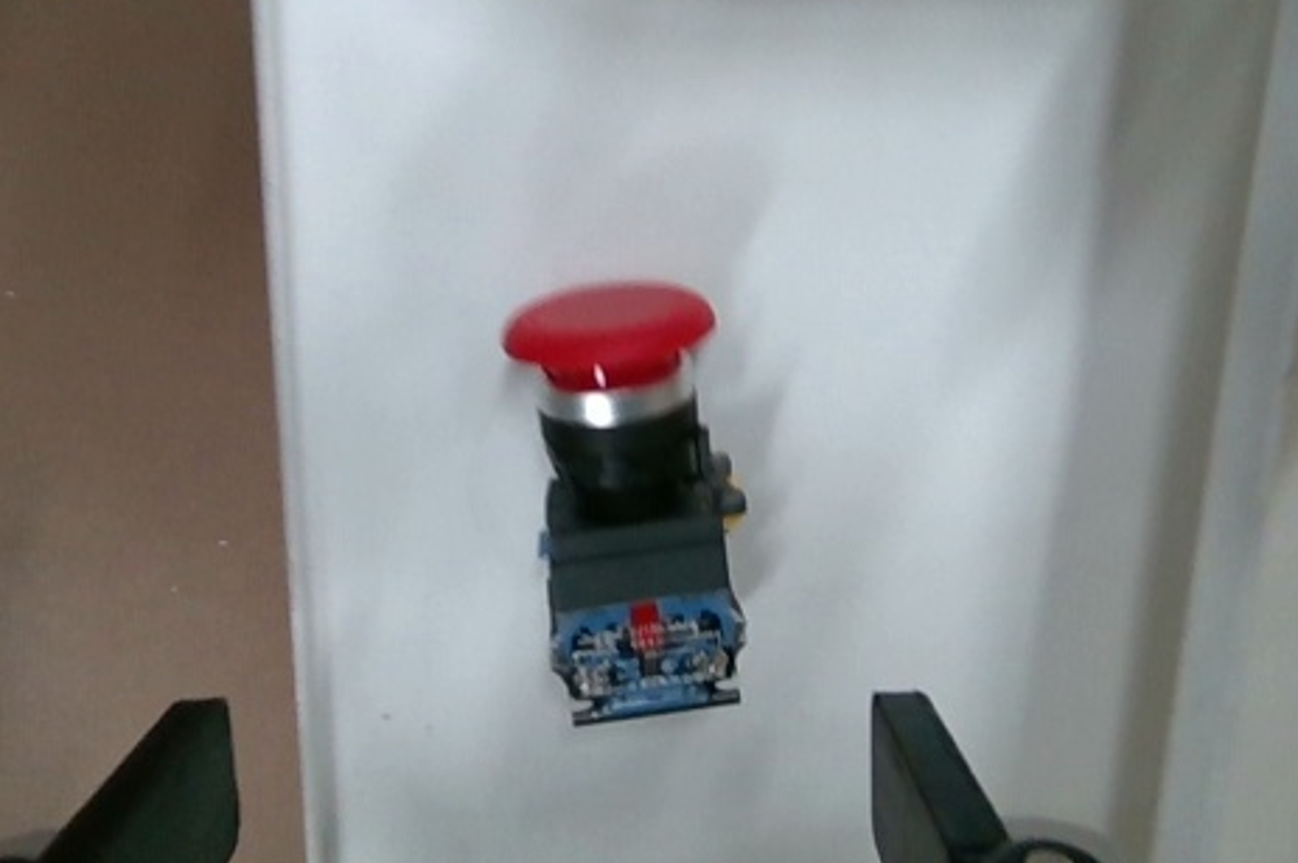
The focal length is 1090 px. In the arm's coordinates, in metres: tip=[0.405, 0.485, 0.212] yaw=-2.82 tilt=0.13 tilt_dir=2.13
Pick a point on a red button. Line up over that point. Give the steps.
Red button: at (620, 486)
Spot straight below the gripper: (563, 468)
Error right in the image ≈ 0.014 m
Error up in the image ≈ -0.003 m
Image right, in the arm's axes = (cos(yaw), sin(yaw)) = (cos(-2.82), sin(-2.82)) = (-0.949, -0.316)
Image up, in the arm's axes = (-sin(yaw), cos(yaw)) = (0.316, -0.949)
Move = error right · image right + error up · image up = 0.014 · (-0.949, -0.316) + (-0.003) · (0.316, -0.949) = (-0.014, -0.002) m
Goal = tip + move = (0.405, 0.485) + (-0.014, -0.002) = (0.391, 0.483) m
Length of the move = √((-0.014)² + (-0.002)²) = 0.014 m
Lined up before moving (within 0.02 m)? 0.014 < 0.02, so yes
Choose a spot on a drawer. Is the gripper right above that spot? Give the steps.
Drawer: at (396, 205)
Spot straight below the gripper: (563, 468)
Error right in the image ≈ -0.040 m
Error up in the image ≈ 0.060 m
Image right, in the arm's axes = (cos(yaw), sin(yaw)) = (cos(-2.82), sin(-2.82)) = (-0.949, -0.316)
Image up, in the arm's axes = (-sin(yaw), cos(yaw)) = (0.316, -0.949)
Move = error right · image right + error up · image up = -0.040 · (-0.949, -0.316) + 0.060 · (0.316, -0.949) = (0.057, -0.044) m
Goal = tip + move = (0.405, 0.485) + (0.057, -0.044) = (0.462, 0.441) m
Length of the move = √(0.057² + (-0.044)²) = 0.072 m
Lined up (within 0.02 m)? 0.072 ≥ 0.02, so no
